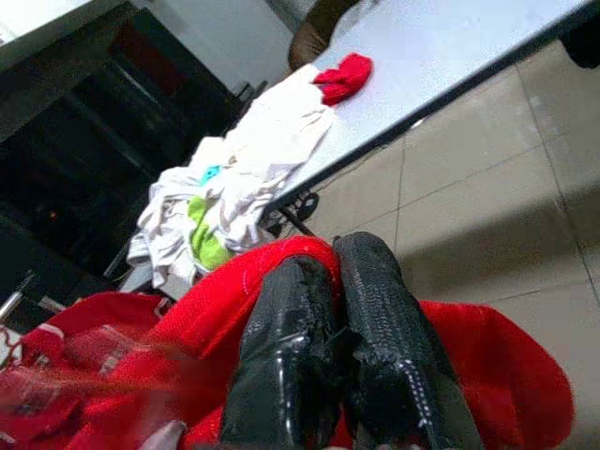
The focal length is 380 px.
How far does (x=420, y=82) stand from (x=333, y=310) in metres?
0.443

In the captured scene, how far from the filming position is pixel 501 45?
0.367 metres

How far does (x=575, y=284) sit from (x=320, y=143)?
694mm

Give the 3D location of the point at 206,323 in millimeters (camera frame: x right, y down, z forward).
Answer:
(-23, 25, 90)

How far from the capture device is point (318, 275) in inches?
2.89

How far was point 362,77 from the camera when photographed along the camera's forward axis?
0.602 m

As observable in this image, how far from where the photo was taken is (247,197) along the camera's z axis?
58.7cm

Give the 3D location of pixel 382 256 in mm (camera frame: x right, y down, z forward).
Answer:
(18, 8, 81)

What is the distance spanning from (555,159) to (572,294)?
1.509ft

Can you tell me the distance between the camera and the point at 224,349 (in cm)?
8.9

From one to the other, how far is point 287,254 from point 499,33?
16.42 inches

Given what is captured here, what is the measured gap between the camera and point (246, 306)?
9.0cm

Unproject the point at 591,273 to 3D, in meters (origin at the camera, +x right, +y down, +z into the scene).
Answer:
(0.651, 0.117, 0.824)

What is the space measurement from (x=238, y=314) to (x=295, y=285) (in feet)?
0.090

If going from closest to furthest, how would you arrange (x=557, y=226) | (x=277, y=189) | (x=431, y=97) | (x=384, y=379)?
(x=384, y=379)
(x=431, y=97)
(x=277, y=189)
(x=557, y=226)

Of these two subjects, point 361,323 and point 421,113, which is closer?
point 361,323

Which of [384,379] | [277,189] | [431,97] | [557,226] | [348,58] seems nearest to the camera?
[384,379]

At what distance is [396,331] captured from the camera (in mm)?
60

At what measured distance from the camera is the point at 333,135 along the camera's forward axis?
22.06 inches

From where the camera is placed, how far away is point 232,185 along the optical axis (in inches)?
23.94

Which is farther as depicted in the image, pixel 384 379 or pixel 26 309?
pixel 26 309

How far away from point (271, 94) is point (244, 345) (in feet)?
2.553

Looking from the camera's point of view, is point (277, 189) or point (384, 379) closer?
point (384, 379)
